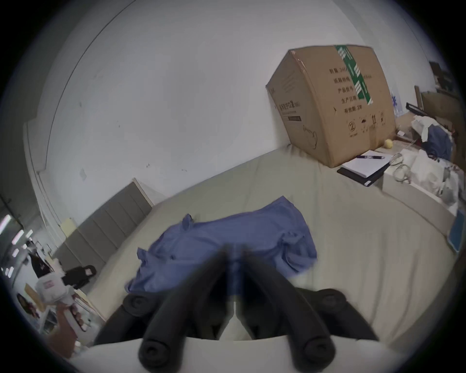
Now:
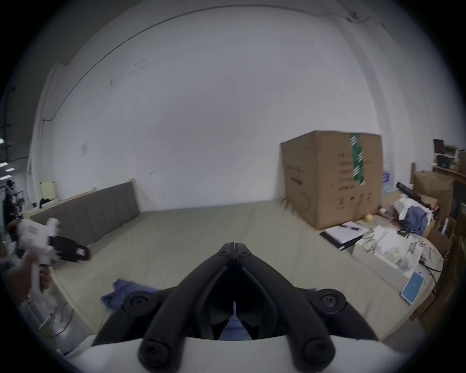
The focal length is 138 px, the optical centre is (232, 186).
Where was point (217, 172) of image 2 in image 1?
[209, 138]
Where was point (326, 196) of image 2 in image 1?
[332, 123]
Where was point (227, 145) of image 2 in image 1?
[209, 107]
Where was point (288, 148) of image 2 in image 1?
[274, 86]
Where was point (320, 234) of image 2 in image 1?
[338, 171]
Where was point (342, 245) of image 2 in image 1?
[367, 179]
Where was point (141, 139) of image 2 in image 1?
[126, 139]
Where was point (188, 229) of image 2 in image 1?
[194, 206]
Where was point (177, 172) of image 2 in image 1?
[171, 153]
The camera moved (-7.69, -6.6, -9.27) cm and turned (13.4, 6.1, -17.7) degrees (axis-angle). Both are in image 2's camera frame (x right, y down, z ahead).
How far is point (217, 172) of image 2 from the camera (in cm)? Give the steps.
In image 1: (209, 138)
Lens distortion: small
With the camera's turn undone = (209, 138) rotated by (-13.4, -6.1, 17.7) degrees = (206, 164)
Parallax in x = 206 - 217 = -11 px
Pixels from centre = 206 - 232 = -26 px
Depth = (focal length * move right - pixels from centre * move ahead) / parallax = (138 * (-7.69) - (-26) * (-9.27)) / (-11) = (-1061.22 - 241.02) / (-11) = -1302.24 / (-11) = 118.4 cm
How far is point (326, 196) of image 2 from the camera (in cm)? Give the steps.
In image 1: (332, 123)
Lens distortion: too large to triangulate
Estimated depth: about 55.9 cm
